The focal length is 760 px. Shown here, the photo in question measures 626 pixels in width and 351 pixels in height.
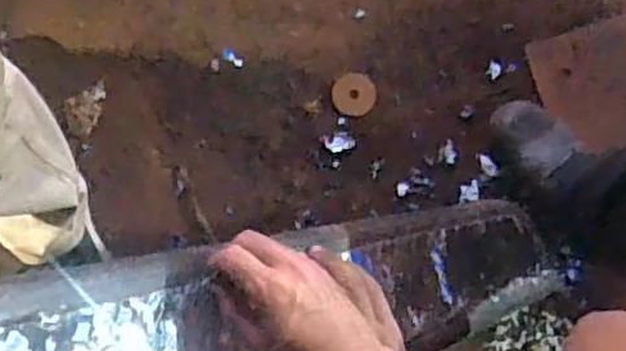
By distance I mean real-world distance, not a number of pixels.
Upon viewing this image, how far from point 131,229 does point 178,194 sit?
8.8 centimetres

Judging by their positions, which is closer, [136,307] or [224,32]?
[136,307]

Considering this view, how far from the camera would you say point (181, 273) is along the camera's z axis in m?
0.517

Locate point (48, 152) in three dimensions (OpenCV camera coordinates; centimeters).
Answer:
(-30.3, -2.7, 87.3)

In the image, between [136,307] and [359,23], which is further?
[359,23]

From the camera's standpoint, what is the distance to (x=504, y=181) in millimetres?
1162

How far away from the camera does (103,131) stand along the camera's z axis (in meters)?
1.164

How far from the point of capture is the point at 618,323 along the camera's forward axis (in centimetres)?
67.5

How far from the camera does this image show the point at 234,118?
1.182 m

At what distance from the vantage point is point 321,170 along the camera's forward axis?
117.5cm

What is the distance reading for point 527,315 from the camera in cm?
114.3

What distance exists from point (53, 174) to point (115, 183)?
0.284m

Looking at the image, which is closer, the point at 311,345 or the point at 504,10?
the point at 311,345

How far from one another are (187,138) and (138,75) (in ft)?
0.408

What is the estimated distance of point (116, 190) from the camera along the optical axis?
3.808 feet

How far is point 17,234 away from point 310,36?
533 millimetres

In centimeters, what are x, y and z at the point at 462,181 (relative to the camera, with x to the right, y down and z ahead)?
(22.8, 1.0, 116.1)

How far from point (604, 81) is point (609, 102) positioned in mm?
34

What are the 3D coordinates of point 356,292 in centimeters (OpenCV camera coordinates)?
(3.5, 9.3, 60.6)

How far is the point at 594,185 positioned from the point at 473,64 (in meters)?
0.265

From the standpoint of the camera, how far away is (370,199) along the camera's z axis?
1.158 meters
